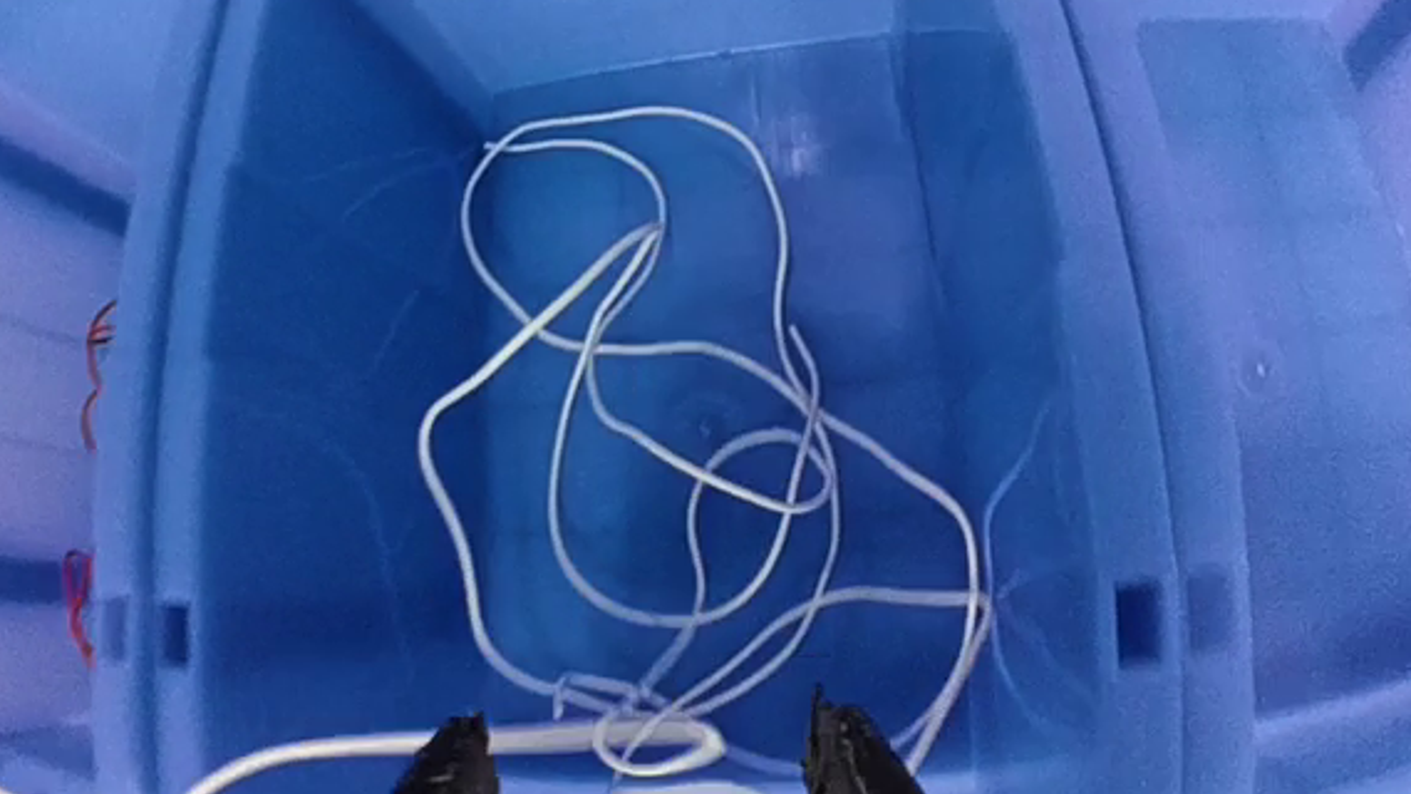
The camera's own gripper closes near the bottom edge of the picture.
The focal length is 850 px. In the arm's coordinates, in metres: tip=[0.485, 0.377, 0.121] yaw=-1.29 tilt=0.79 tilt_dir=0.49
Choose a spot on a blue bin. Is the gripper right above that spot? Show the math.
Blue bin: at (45, 110)
Going straight down, the gripper lands at: (747, 666)
Gap right in the image: about -0.223 m
Gap up in the image: about 0.165 m
Image right, in the arm's axes = (cos(yaw), sin(yaw)) = (cos(-1.29), sin(-1.29)) = (0.277, -0.961)
Image up, in the arm's axes = (-sin(yaw), cos(yaw)) = (0.961, 0.277)
Move = gap right * image right + gap up * image up = -0.223 * (0.277, -0.961) + 0.165 * (0.961, 0.277) = (0.097, 0.260) m
Target = tip + move = (0.485, 0.377) + (0.097, 0.260) = (0.582, 0.637) m
Length of the move = sqrt(0.097^2 + 0.260^2) = 0.278 m
Lined up (within 0.02 m)? 0.278 >= 0.02, so no
